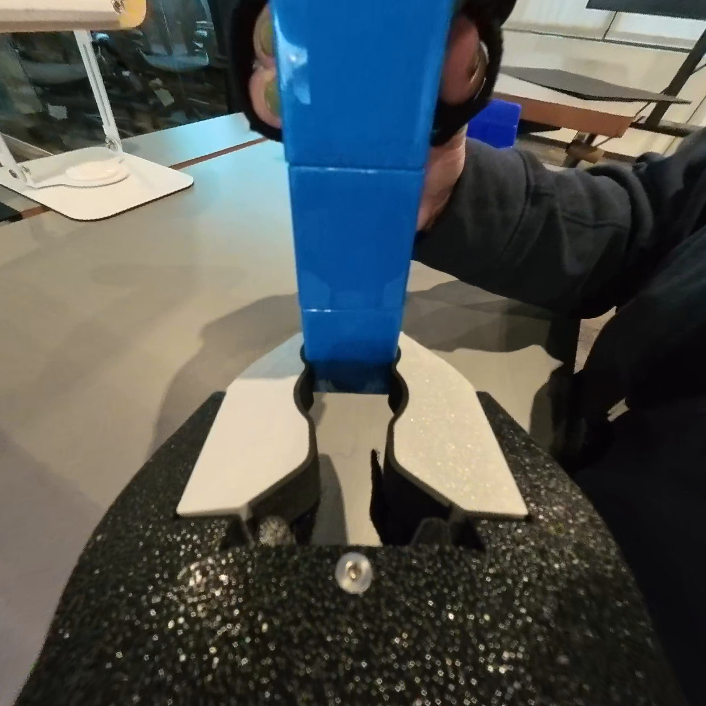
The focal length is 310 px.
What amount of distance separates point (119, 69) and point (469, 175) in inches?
162.01

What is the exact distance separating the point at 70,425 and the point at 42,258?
0.22 metres

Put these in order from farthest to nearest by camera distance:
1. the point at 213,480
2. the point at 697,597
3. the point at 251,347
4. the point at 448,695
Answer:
the point at 251,347 → the point at 697,597 → the point at 213,480 → the point at 448,695

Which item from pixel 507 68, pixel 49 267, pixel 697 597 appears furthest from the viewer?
pixel 507 68

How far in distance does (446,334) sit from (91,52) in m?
0.56

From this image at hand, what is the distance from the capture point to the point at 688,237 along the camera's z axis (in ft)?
0.65

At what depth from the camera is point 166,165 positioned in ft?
1.61

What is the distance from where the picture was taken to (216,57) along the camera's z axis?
257.8 centimetres

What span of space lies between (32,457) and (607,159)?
4.05 meters

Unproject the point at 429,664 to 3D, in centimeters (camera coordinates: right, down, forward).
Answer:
(1.0, 4.1, 4.0)

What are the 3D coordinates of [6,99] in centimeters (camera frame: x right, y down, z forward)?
(-281.8, -204.9, 252.1)

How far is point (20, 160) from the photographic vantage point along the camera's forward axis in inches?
82.10

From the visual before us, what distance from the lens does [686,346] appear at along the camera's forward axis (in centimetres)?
15.5

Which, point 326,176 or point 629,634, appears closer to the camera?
point 629,634

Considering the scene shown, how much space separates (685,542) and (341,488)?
0.15 metres

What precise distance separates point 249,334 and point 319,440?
0.12m

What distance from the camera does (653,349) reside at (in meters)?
0.17

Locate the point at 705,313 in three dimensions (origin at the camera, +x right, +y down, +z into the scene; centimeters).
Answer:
(16.9, -1.9, 15.1)

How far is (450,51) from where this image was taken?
85mm

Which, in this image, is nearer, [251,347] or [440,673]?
[440,673]

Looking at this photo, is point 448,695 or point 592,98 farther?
point 592,98

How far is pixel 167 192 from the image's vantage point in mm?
419

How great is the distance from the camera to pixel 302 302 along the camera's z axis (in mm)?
95
